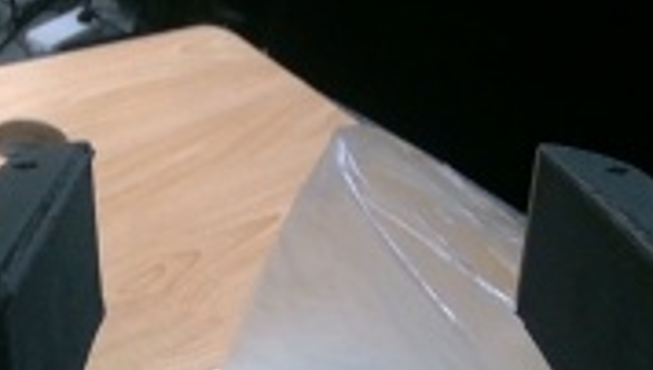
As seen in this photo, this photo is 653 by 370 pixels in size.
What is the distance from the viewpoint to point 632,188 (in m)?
0.09

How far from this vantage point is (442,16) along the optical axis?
1.22 metres

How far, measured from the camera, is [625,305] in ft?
0.27

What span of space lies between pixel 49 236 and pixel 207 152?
466 mm

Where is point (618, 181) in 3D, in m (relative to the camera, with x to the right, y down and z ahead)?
(0.034, 0.000, 0.095)

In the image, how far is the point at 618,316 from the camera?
85mm

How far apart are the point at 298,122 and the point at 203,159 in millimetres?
104

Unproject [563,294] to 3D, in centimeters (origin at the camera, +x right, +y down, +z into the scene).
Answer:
(2.8, 1.3, 9.7)

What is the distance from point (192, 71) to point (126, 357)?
0.30 metres

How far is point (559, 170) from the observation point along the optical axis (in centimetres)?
10.0

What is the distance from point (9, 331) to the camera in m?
0.07

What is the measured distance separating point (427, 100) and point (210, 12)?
587 mm

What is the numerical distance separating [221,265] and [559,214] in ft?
1.22

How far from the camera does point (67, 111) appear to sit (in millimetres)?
531

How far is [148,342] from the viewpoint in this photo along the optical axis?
39.4cm

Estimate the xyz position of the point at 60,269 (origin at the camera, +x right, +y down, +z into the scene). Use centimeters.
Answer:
(-3.0, 1.0, 8.8)

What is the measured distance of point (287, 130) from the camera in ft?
1.97
